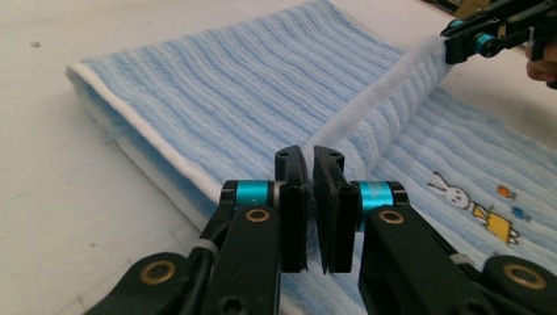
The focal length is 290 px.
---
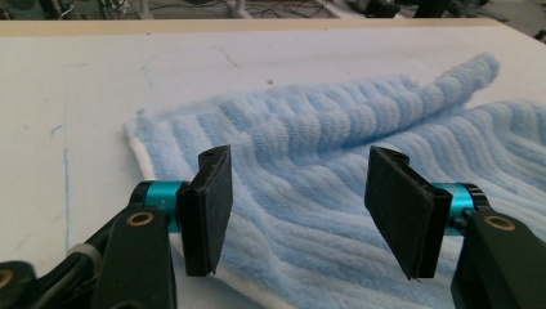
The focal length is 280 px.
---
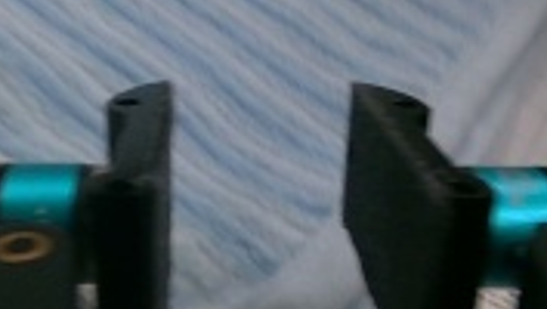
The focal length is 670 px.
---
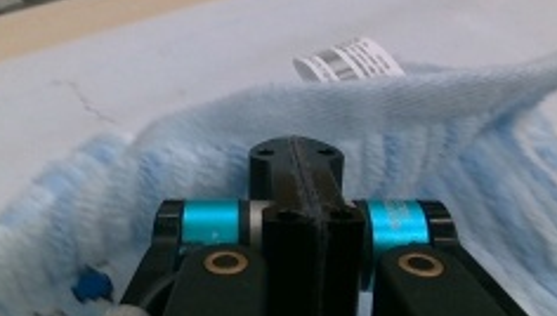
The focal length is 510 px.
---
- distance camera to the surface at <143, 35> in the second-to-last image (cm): 19
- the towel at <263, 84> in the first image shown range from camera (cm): 22
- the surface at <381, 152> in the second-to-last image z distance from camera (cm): 9
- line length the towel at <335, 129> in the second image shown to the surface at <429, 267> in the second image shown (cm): 11
